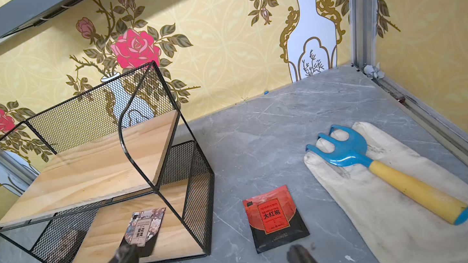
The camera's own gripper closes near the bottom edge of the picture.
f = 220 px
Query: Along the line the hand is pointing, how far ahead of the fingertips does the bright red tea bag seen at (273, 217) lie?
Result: Approx. 0.187 m.
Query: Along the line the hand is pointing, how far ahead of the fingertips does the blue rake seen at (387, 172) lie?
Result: Approx. 0.187 m.
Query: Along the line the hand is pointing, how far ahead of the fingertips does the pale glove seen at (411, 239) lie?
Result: Approx. 0.117 m.
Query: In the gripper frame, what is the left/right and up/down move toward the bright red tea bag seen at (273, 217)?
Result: Move 0.100 m right and 0.174 m down.
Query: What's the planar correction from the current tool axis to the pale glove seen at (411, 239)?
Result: Go 0.240 m right and 0.133 m down.
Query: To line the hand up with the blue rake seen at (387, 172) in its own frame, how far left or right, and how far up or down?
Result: It's 0.248 m right and 0.093 m down.
